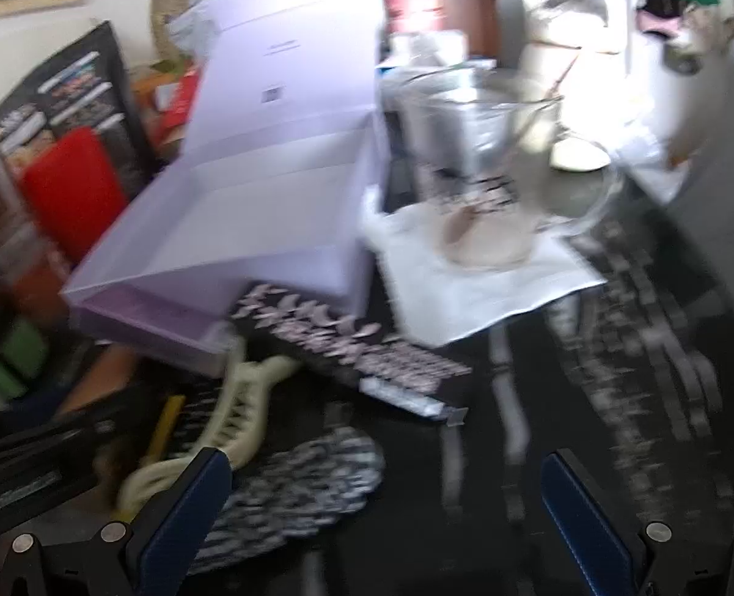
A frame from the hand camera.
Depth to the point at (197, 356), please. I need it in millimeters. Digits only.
170
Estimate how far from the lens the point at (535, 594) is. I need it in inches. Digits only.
3.8
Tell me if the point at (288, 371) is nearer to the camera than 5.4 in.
No.
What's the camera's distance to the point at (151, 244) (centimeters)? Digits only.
31.9
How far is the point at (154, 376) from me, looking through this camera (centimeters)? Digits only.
17.2
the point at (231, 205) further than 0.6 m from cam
No.
